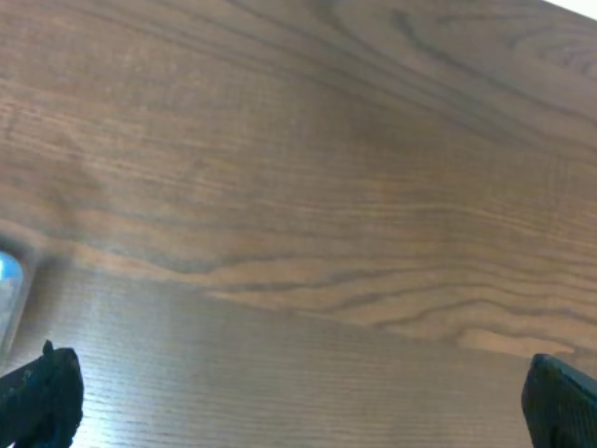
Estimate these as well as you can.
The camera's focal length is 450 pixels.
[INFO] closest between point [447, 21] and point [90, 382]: Point [90, 382].
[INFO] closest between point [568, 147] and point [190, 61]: Point [190, 61].
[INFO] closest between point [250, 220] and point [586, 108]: Point [250, 220].
